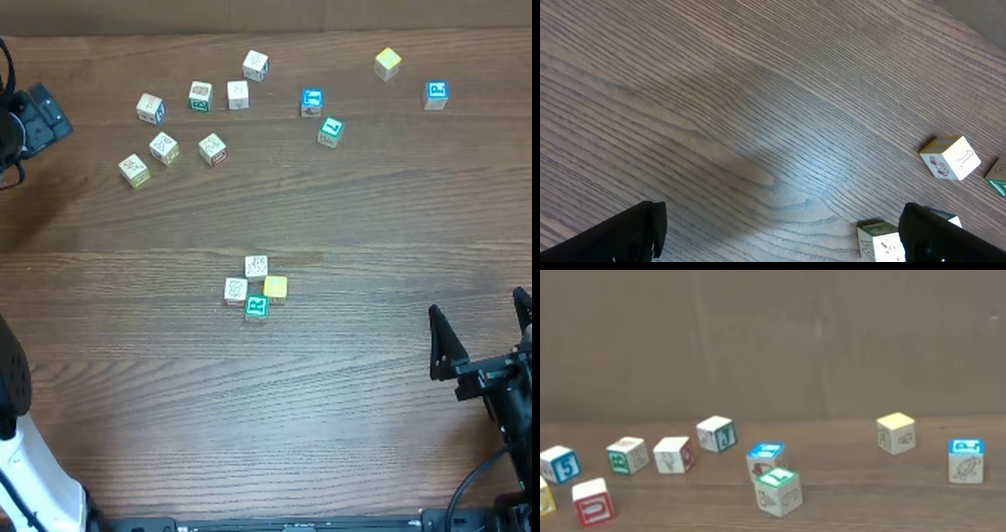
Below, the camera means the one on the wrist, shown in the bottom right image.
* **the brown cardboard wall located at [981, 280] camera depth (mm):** 540
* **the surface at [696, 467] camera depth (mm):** 582
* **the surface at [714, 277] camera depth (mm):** 637
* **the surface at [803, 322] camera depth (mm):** 621
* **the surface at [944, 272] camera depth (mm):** 549
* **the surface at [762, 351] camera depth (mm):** 652
